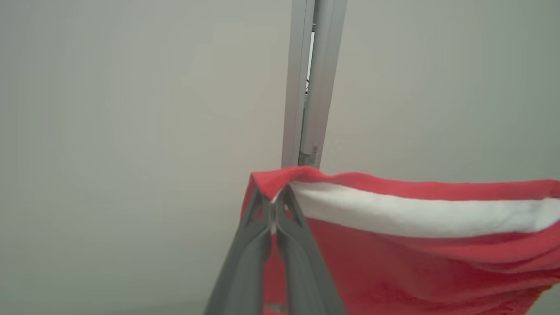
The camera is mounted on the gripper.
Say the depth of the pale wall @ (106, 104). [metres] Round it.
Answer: Maybe 0.31 metres.
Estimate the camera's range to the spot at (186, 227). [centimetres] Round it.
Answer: It's about 43 centimetres away.
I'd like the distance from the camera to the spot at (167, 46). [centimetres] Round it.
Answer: I'd say 30 centimetres.
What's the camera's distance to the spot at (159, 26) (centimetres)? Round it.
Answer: Somewhere near 29 centimetres.
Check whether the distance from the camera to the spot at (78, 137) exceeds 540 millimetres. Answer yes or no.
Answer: No.
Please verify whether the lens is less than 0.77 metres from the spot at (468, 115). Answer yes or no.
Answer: Yes.
